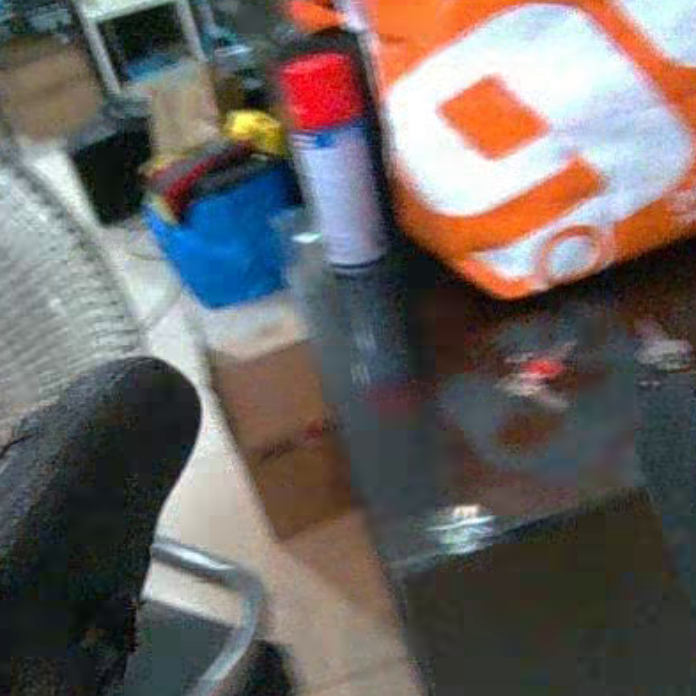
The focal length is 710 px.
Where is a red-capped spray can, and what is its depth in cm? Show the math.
Pixel: (321, 92)
Opposite edges: (314, 53), (355, 265)
Size in pixels = √((355 - 314)² + (265 - 53)²) = 216 px
True size ≈ 20.0 cm
Distance from the camera = focal length × true size / size in pixels = 710 × 20.0 / 216 = 65.7 cm
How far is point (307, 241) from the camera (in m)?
0.79
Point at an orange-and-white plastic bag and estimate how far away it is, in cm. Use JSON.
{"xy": [585, 75], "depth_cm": 50.8}
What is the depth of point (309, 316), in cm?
68.3
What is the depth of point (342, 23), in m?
0.65
